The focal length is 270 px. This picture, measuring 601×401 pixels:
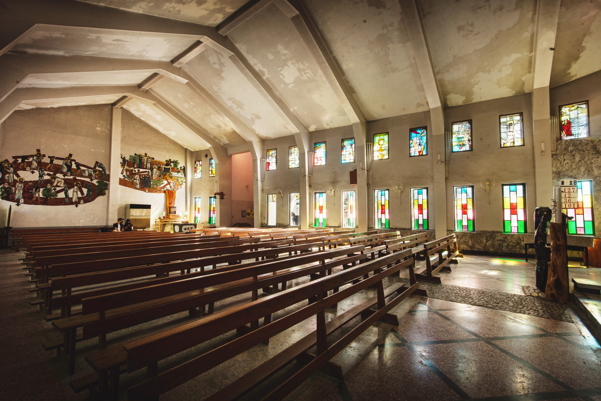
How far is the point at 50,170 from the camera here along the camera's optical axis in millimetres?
11211

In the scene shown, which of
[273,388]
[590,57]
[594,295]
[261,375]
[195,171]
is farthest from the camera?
[195,171]

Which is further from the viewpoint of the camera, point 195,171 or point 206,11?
point 195,171

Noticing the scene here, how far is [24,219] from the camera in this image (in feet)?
34.6

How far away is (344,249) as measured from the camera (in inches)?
136

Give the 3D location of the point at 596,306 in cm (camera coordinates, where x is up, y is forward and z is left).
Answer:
(-122, 307, -343)

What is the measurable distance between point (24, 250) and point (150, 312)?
9578mm

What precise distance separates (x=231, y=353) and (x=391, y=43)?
29.8 feet

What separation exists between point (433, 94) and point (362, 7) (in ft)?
11.5

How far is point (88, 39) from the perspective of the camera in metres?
7.04

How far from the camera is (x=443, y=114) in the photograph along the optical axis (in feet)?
31.1

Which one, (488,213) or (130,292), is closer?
(130,292)

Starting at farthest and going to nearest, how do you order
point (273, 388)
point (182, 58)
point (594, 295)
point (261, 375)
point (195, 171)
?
1. point (195, 171)
2. point (182, 58)
3. point (594, 295)
4. point (273, 388)
5. point (261, 375)

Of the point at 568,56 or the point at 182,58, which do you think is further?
the point at 182,58

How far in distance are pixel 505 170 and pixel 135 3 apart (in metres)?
11.6

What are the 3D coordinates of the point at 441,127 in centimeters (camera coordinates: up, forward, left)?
(254, 923, -491)

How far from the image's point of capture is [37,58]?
7117mm

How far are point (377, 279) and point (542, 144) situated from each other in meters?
8.57

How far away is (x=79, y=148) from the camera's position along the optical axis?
12125 mm

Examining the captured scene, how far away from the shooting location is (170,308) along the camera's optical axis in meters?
1.56

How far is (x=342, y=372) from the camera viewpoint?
185cm

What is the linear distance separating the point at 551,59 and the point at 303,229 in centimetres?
862

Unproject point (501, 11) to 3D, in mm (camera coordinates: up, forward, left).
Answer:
(4724, 6648, -5026)
